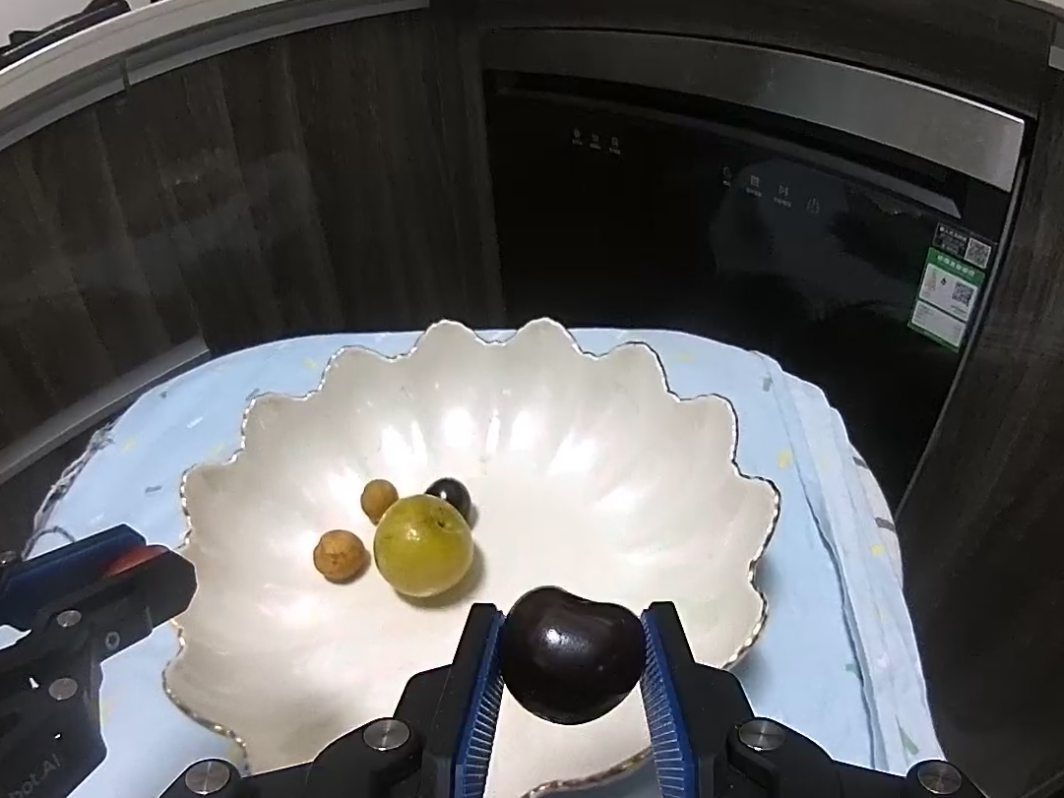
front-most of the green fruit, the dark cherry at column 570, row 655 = the dark cherry
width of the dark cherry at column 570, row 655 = 3 cm
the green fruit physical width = 5 cm
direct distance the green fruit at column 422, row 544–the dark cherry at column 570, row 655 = 17 cm
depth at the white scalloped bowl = 33 cm
